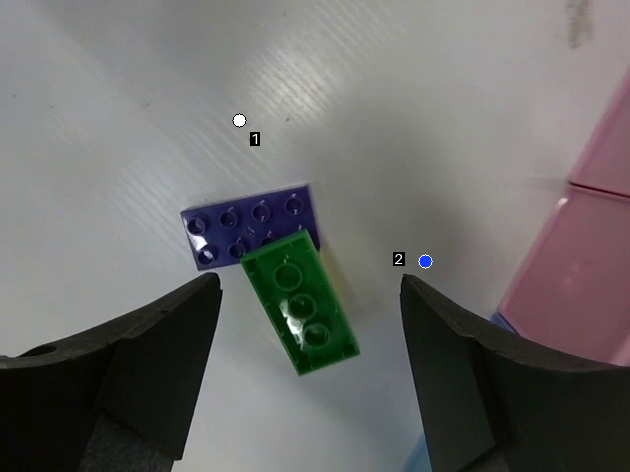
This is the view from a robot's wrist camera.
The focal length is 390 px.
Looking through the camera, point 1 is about one hundred eighty-four millimetres away.
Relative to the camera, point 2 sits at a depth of two hundred one millimetres.
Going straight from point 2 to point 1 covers one hundred seventeen millimetres.
